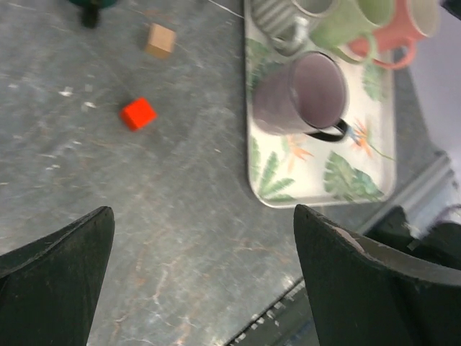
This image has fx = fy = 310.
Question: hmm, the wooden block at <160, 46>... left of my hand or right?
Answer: Left

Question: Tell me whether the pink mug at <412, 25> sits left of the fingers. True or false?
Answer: False

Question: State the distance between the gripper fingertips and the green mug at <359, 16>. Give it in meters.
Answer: 0.377 m

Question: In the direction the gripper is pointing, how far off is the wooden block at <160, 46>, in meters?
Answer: 0.241 m

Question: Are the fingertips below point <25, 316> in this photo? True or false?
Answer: False

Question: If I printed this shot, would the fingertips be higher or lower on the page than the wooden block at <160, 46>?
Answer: Lower

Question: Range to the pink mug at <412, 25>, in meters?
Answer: 0.414 m

